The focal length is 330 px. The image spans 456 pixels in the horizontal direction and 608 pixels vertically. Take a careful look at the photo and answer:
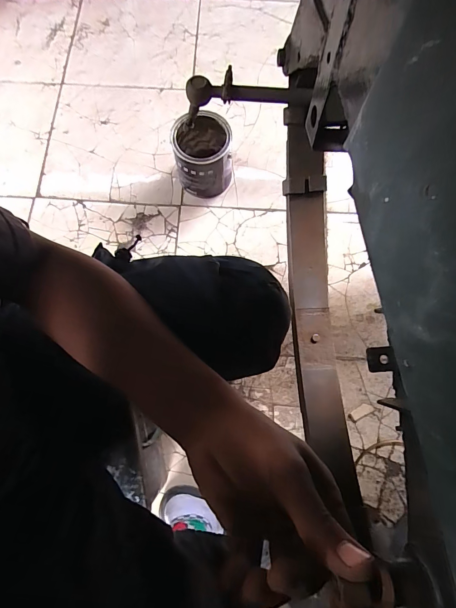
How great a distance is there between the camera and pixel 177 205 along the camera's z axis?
90.2cm

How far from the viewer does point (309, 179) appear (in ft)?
1.851

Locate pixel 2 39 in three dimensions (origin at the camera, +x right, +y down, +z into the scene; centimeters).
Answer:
(-66.3, -77.6, 96.1)

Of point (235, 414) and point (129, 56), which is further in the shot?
point (129, 56)

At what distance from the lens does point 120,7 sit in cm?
99.3

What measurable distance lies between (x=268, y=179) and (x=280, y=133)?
12.9 cm

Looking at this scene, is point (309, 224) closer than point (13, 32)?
Yes

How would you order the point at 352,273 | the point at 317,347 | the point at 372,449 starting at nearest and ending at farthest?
the point at 317,347, the point at 372,449, the point at 352,273

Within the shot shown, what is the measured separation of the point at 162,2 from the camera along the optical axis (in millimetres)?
984

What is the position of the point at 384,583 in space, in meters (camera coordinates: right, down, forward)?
(0.078, 0.140, 0.164)

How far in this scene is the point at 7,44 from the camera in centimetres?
95.8

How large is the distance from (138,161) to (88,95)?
251mm

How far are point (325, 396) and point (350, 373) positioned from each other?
0.292m

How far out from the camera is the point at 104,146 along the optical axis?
0.915m

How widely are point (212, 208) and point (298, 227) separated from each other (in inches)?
15.23

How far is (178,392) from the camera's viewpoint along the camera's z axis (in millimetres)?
264

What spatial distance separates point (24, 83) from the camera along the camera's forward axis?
0.938 m

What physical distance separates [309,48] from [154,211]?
57.8 centimetres

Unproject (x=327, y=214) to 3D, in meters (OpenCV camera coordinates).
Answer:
(0.276, -0.247, 0.910)

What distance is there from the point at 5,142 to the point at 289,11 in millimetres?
897

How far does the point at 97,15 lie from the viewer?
0.983 meters

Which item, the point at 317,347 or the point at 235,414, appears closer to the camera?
the point at 235,414

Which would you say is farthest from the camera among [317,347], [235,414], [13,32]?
[13,32]
